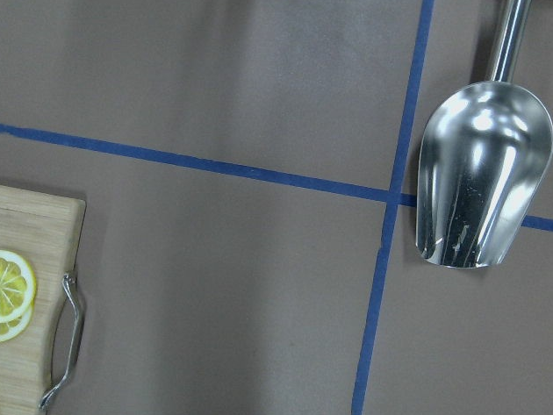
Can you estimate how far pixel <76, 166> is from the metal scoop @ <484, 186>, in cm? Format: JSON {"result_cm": 34.0}
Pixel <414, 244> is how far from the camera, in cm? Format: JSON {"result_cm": 34.6}
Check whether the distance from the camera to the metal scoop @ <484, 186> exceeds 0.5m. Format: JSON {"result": false}
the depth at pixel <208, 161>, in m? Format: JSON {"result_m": 0.353}
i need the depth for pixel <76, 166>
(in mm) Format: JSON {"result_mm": 356}
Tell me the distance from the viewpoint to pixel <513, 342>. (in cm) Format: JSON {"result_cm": 34.2}
